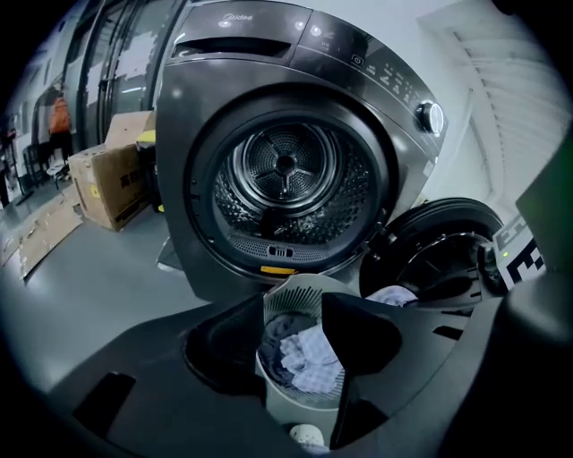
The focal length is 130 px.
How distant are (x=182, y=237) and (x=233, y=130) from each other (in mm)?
266

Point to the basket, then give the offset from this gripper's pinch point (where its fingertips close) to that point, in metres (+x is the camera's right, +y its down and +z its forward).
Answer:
[295,289], offset (0.007, 0.142, 0.306)

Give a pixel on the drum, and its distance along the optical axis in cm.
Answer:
[287,170], 66.0 cm

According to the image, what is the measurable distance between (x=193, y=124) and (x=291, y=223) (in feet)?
2.162

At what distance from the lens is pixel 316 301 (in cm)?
45.8

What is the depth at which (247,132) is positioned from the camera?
180mm

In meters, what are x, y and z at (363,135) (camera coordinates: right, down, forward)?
(0.125, -0.162, 0.191)

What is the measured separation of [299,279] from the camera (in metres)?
0.389

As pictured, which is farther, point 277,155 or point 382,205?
point 277,155

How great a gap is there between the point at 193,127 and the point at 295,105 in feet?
0.508

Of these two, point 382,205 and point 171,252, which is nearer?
point 382,205

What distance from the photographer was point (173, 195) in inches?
8.45

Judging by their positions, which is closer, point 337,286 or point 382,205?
point 382,205

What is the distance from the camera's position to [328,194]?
712mm

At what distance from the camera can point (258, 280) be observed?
0.385m

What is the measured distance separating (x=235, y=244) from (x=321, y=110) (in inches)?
13.53

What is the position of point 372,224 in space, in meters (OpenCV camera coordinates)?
(0.211, -0.013, 0.316)

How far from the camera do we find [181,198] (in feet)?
0.720

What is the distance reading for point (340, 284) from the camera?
1.266 ft
